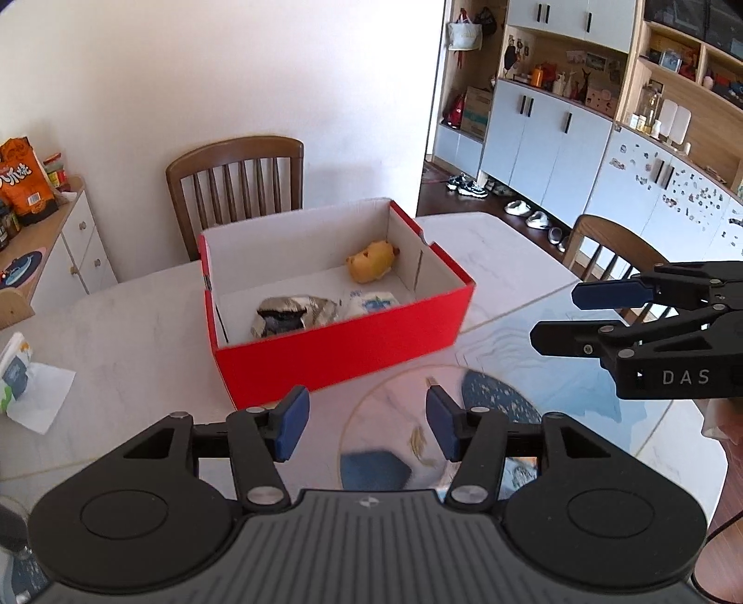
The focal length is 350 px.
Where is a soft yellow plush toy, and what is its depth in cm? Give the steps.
Position in the image: (373, 261)
Edge pixels: (350, 277), (395, 247)
Apparent size = √((395 − 350)² + (277 − 247)²) = 54 px
Real size ≈ 7.8 cm
Depth = focal length × real size ÷ apparent size = 350 × 7.8 ÷ 54 = 50.6 cm
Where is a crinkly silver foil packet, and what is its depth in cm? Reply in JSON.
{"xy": [295, 315], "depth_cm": 37.7}
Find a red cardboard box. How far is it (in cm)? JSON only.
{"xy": [342, 346], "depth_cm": 33.2}
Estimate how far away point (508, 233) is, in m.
0.67
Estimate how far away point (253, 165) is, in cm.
102.5
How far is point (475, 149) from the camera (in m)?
2.50
